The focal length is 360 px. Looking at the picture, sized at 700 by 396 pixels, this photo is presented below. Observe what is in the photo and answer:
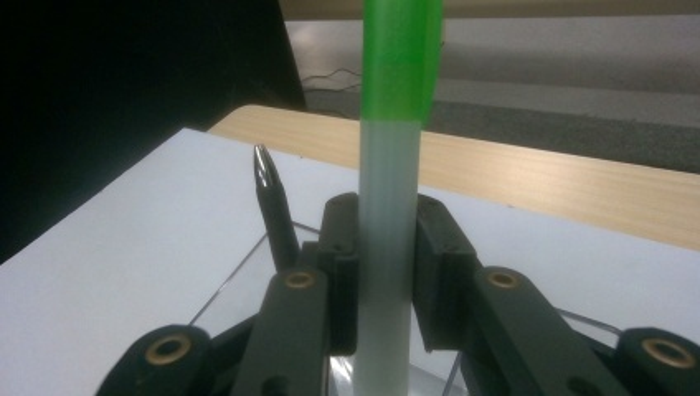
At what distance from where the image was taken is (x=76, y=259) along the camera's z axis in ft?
1.046

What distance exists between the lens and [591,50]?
1678mm

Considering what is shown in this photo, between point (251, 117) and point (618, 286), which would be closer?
point (618, 286)

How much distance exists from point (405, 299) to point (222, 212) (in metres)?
0.271

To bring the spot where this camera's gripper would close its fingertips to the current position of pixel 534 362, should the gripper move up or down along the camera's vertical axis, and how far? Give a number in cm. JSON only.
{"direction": "down", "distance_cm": 1.6}

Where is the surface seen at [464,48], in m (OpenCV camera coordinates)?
(0.627, -0.812, 1.943)

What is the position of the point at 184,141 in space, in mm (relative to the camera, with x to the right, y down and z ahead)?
(-200, -69, 434)

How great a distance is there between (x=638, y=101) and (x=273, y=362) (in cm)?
175.4

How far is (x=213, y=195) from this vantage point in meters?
0.345

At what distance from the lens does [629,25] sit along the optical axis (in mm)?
1769

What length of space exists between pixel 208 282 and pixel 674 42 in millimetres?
2162

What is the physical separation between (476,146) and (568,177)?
0.087m

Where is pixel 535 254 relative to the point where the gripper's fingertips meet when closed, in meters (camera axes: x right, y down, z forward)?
(0.113, 0.031, 0.120)

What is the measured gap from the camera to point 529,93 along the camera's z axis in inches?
60.42

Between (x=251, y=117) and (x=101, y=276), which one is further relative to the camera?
(x=251, y=117)

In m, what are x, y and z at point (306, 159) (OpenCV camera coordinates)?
(-0.043, -0.039, 0.359)

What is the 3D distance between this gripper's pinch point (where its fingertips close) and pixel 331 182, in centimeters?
21.7

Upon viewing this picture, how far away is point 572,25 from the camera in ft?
6.202

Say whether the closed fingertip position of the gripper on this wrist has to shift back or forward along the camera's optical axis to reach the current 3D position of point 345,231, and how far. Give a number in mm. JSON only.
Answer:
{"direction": "back", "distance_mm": 29}

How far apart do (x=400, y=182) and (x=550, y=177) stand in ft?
0.906

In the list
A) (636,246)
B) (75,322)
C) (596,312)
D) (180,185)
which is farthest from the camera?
(180,185)

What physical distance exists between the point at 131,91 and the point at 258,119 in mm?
435

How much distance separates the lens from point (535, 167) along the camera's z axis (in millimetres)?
317

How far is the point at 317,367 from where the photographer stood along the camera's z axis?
0.162ft

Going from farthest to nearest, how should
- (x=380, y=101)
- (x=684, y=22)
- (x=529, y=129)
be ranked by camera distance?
(x=684, y=22)
(x=529, y=129)
(x=380, y=101)

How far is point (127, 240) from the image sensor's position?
1.065ft
